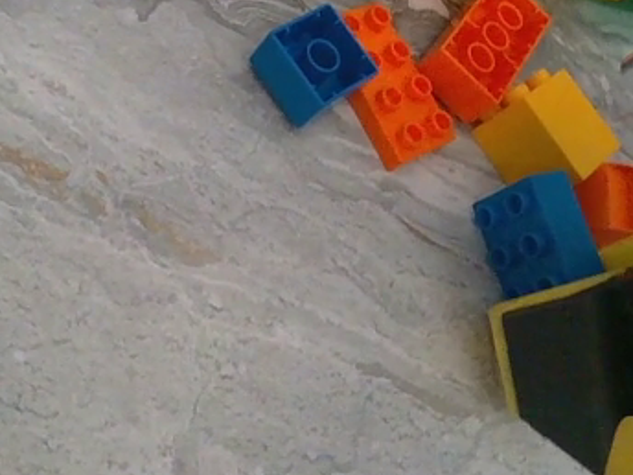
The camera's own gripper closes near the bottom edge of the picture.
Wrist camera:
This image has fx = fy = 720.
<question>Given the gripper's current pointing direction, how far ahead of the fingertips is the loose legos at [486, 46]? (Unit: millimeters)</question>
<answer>220 mm from the fingertips.</answer>
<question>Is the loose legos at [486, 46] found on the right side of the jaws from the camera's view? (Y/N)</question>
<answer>Y</answer>
